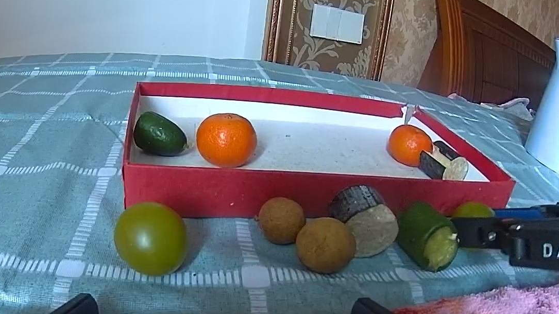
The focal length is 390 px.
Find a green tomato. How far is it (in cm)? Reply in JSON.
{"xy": [151, 237], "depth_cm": 16.6}
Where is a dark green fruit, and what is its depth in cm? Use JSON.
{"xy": [159, 134], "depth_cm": 27.7}
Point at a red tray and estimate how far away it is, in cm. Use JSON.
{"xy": [287, 193], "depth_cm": 22.3}
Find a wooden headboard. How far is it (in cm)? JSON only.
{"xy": [488, 47], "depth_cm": 110.9}
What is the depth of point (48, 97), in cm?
40.8
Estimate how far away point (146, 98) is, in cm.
36.0
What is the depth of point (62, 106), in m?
0.378
